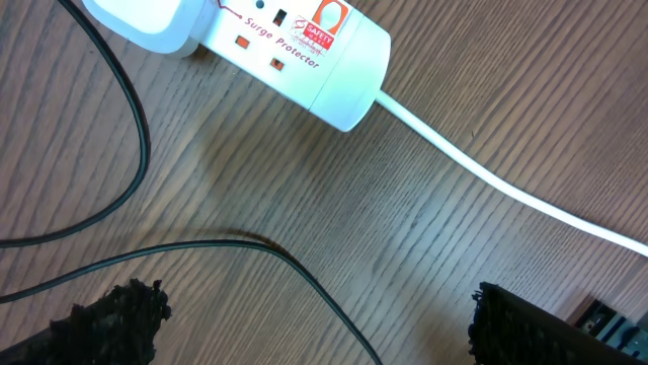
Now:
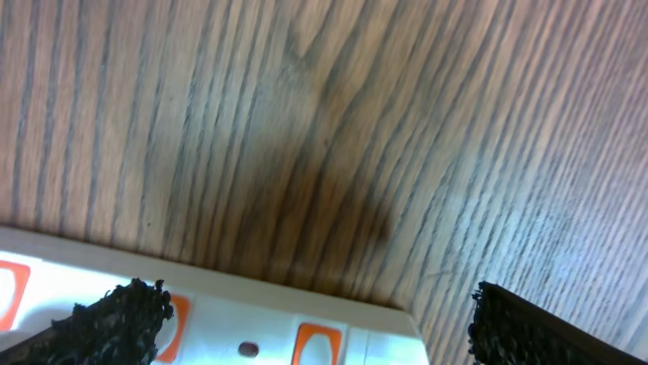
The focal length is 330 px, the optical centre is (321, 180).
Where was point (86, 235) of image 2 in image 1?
out of view
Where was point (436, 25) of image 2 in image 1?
out of view
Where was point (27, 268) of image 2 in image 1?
out of view
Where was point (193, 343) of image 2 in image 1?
out of view
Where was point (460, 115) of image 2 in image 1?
out of view
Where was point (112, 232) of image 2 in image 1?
out of view
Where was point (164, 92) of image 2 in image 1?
out of view
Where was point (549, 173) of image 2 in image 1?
out of view
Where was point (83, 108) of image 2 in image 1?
out of view
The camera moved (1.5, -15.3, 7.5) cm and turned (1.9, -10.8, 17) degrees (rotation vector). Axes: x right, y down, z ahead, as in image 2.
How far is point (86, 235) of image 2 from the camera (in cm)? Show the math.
Same point in image 1: out of view, so can't triangulate
Estimated depth ≈ 12.8 cm
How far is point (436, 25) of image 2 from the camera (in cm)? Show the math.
Same point in image 1: out of view, so can't triangulate
Estimated depth ≈ 11.6 cm
